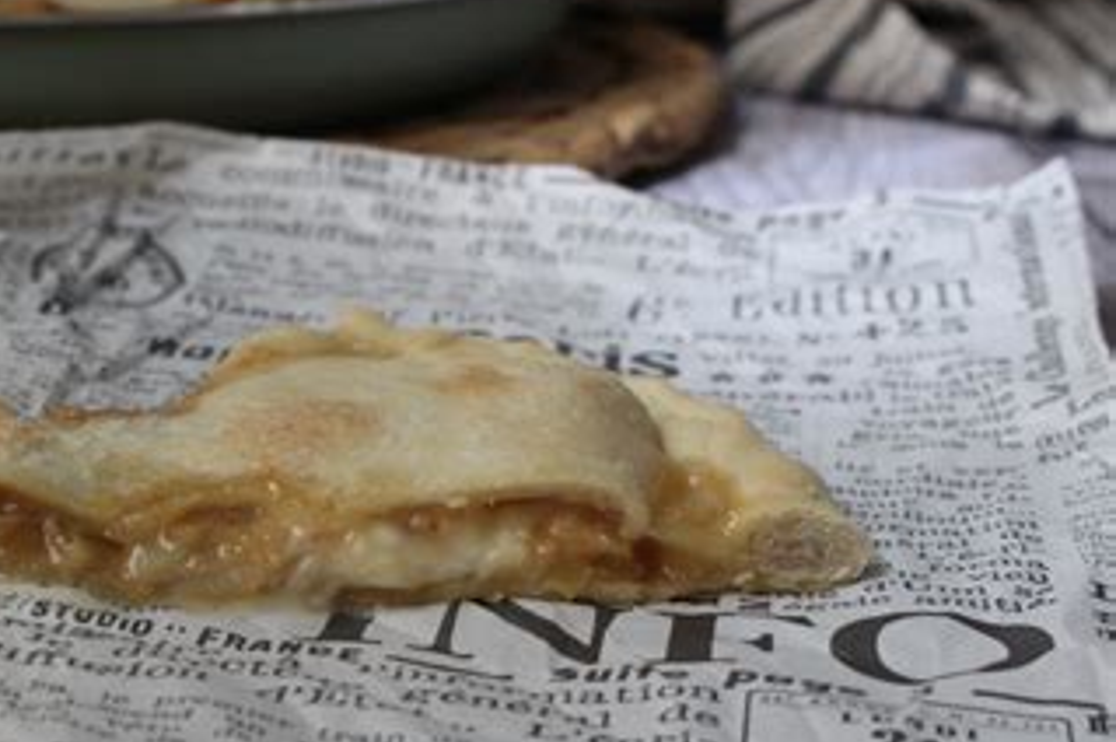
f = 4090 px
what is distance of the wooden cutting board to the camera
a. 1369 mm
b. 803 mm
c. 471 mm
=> b.
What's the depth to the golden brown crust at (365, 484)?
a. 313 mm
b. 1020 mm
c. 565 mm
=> c.
